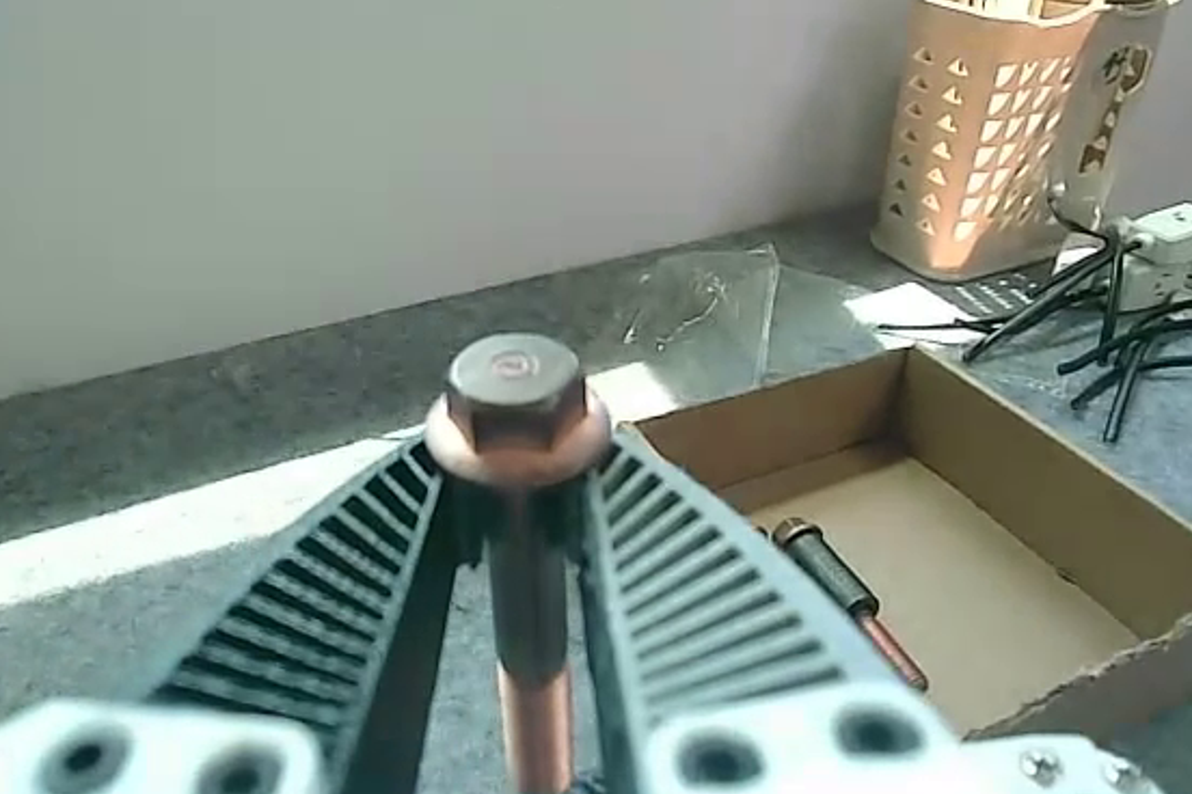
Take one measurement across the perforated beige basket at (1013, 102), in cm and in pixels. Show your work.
Physical size ≈ 13.7 cm
Edges: (898, 106), (1113, 145)
Apparent size = √((1113 − 898)² + (145 − 106)²) = 219 px
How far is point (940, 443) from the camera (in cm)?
41.4
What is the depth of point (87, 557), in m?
0.37
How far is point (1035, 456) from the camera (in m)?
0.37
